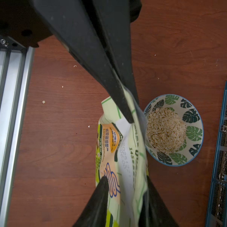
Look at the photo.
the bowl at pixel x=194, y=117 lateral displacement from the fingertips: right 133 mm
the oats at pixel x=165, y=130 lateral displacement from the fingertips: right 80 mm
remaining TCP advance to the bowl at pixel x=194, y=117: 159 mm
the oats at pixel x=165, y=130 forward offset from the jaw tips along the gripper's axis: 156 mm
